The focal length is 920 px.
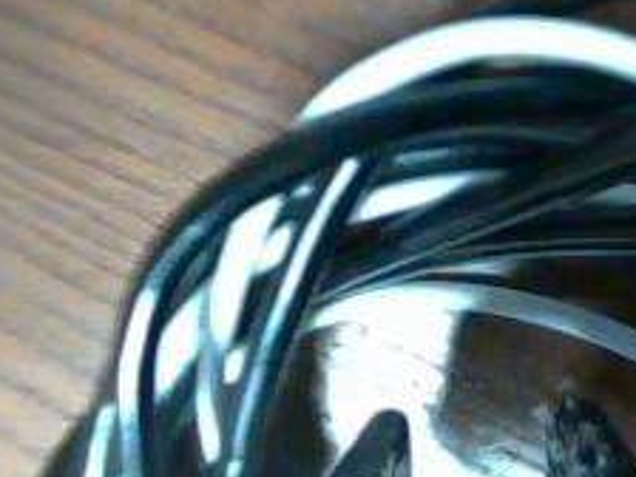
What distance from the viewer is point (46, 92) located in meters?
0.119

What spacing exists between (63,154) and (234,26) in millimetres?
28

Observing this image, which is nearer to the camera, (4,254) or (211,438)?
(211,438)

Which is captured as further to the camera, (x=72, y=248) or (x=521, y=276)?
(x=72, y=248)

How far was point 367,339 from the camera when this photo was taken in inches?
4.27

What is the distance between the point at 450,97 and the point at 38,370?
0.070 metres

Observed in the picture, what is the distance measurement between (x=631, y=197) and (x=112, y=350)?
0.069m

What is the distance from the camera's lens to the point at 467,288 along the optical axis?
0.099 m

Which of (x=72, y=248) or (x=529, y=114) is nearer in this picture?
(x=529, y=114)

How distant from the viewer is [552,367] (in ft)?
0.330

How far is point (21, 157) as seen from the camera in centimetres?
12.2

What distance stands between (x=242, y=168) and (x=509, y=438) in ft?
0.140

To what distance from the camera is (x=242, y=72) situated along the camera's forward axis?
10.8 cm

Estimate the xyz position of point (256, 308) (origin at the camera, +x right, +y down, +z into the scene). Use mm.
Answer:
(-6, 7, 99)

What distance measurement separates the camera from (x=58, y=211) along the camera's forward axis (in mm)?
122

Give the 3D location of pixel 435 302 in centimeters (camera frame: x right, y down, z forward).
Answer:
(1.3, 0.7, 10.3)

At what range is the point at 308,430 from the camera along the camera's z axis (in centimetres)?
11.4
